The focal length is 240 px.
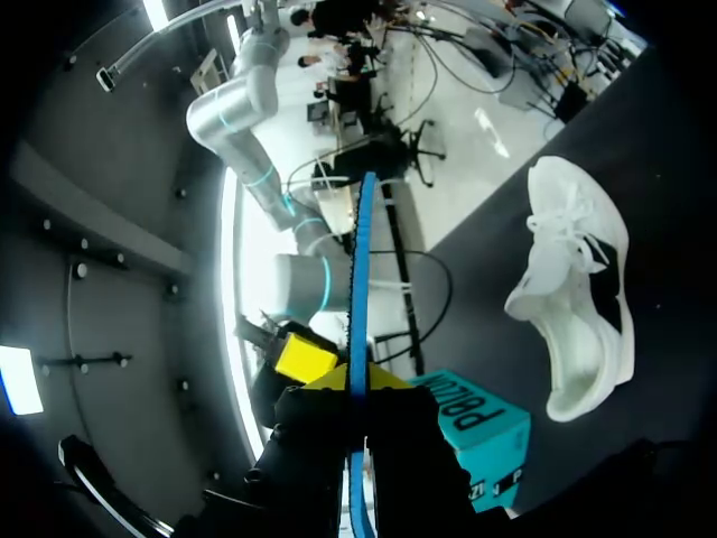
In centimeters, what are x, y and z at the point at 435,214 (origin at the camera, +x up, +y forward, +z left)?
(59.5, 219.5, -74.9)

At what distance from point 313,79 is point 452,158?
13.829 ft

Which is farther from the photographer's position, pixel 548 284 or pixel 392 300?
pixel 392 300

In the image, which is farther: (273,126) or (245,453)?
(273,126)

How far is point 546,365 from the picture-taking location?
0.27 metres

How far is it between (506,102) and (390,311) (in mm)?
2816

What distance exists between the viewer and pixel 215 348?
106.26 inches

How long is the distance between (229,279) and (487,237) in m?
3.10

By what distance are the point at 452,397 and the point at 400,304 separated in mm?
2771

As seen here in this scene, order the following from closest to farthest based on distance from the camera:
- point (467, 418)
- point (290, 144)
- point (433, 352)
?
point (467, 418) → point (433, 352) → point (290, 144)

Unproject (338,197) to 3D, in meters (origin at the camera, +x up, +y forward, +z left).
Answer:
(1.149, 3.385, 0.300)

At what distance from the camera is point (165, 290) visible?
240.4 cm

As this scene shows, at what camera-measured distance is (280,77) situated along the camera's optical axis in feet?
11.82

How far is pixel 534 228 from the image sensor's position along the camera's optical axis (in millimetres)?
201

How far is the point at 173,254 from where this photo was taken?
225.2cm

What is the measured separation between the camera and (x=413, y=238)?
292.3 centimetres

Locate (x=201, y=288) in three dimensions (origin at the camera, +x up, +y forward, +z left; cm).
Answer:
(-19.0, 281.0, 223.3)

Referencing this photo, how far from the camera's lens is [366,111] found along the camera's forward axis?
9.814 ft

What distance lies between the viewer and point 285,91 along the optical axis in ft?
12.06

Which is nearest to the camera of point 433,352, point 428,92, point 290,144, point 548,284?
point 548,284

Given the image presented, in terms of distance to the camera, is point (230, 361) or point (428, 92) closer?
point (428, 92)

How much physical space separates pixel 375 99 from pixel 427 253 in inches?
150.11

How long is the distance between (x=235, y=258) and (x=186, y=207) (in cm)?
123.3
